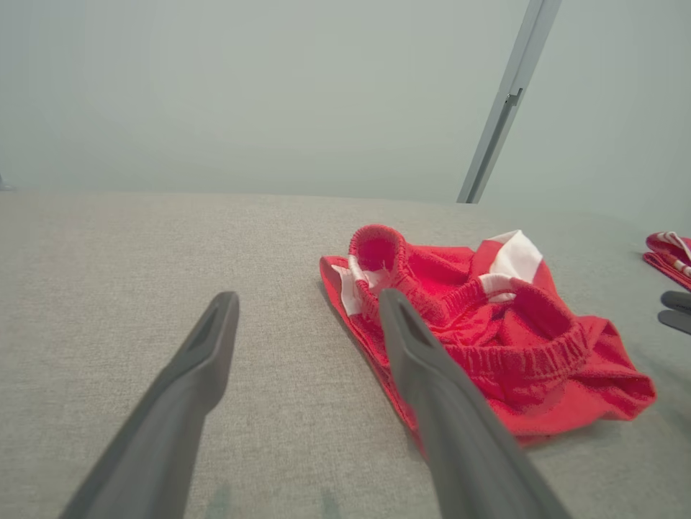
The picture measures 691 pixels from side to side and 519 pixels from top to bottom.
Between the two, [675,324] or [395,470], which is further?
[675,324]

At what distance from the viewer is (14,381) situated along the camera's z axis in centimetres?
16.8

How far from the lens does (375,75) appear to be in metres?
0.623

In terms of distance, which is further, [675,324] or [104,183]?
[104,183]

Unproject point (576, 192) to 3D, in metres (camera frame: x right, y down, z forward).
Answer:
(0.558, -0.162, 0.903)

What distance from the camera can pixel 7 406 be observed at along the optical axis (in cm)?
15.7

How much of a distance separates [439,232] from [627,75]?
0.703 metres

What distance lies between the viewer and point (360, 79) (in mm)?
620

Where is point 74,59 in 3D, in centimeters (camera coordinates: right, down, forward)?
(-39.3, -29.1, 46.5)

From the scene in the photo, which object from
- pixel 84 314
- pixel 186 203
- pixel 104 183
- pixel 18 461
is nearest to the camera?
pixel 18 461

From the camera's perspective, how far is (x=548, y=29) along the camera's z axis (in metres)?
0.670

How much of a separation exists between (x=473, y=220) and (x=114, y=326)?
38.2cm

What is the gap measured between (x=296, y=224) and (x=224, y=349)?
0.280 meters

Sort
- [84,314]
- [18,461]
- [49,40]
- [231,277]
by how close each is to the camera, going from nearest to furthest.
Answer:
[18,461] → [84,314] → [231,277] → [49,40]

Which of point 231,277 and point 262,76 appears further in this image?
point 262,76

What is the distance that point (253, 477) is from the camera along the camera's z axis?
15.9 centimetres

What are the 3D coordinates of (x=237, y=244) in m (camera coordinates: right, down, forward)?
(-0.095, -0.013, 0.305)

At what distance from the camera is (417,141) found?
722mm

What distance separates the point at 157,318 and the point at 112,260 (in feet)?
0.263

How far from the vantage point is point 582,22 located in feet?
2.230

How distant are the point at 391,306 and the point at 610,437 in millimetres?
207

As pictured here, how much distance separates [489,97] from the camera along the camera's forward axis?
0.713m

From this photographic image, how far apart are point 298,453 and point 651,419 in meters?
0.222
